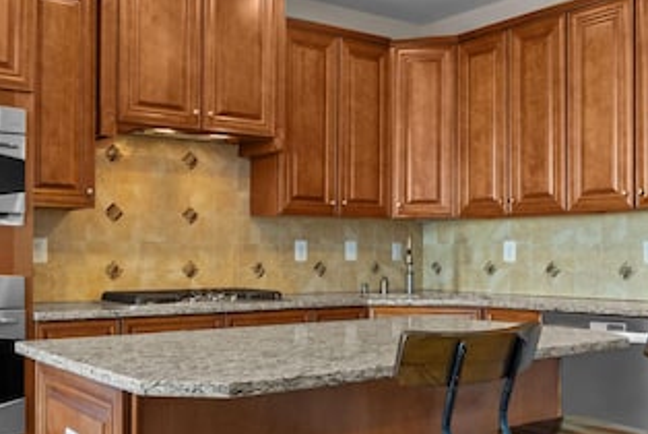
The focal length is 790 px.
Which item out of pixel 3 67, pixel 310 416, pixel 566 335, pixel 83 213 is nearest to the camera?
pixel 310 416

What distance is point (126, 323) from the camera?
3.46 m

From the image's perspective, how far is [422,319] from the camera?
9.63 feet

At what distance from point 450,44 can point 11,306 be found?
10.1 ft

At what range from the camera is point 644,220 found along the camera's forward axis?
434cm

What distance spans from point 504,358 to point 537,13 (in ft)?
10.8

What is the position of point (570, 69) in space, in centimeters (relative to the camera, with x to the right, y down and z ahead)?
(131, -78, 436)

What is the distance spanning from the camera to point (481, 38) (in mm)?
4831

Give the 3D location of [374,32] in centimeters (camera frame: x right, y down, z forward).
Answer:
(33, -122, 533)

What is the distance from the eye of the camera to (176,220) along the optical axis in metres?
4.38

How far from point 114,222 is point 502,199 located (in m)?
2.22

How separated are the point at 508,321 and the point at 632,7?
1.68 metres

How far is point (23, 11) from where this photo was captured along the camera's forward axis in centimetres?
332

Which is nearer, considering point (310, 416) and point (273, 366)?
point (273, 366)

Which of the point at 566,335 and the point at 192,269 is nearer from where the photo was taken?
the point at 566,335

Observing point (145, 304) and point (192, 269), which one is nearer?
point (145, 304)

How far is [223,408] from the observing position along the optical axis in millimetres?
1801

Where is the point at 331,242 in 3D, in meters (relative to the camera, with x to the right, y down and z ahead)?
(0.04, 0.17, 5.08)

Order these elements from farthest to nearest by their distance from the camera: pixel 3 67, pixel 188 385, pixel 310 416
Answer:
pixel 3 67 > pixel 310 416 > pixel 188 385

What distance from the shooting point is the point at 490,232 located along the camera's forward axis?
5.16 metres

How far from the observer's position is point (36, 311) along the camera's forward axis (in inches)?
133

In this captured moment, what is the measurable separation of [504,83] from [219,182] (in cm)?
175

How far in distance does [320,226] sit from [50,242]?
1.78 metres
